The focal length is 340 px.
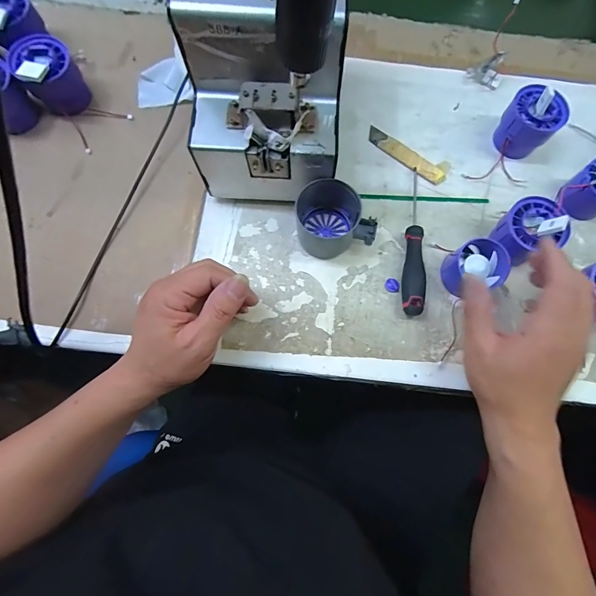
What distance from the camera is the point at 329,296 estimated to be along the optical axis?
33.7 cm

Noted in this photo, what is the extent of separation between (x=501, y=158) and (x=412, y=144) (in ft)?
0.329

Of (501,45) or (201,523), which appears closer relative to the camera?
(201,523)

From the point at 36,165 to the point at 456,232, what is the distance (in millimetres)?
448

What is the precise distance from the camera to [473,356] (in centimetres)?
26.7

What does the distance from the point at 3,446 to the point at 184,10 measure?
35.6 cm

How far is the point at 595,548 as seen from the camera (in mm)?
562

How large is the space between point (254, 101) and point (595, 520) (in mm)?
848

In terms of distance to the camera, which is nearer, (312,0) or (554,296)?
(312,0)

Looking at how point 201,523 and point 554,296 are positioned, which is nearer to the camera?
point 554,296

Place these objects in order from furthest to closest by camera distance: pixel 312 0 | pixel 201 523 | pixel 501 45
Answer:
pixel 501 45, pixel 201 523, pixel 312 0

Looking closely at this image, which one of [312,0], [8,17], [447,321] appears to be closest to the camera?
[312,0]

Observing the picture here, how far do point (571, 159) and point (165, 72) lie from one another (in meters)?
0.469

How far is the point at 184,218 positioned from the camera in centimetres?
36.2

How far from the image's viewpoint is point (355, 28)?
1.394 ft

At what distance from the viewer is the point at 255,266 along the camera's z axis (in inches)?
13.69

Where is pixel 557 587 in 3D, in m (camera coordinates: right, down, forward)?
(0.194, 0.216, 0.238)

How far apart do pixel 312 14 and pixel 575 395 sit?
1.220 ft

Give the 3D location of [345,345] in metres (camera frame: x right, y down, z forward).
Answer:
(0.047, 0.046, 0.324)

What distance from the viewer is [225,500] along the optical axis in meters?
0.301

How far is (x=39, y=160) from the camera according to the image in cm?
37.1

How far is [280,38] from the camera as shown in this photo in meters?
0.211

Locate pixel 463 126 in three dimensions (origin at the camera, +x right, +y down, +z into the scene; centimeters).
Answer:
(19.3, -19.8, 39.1)
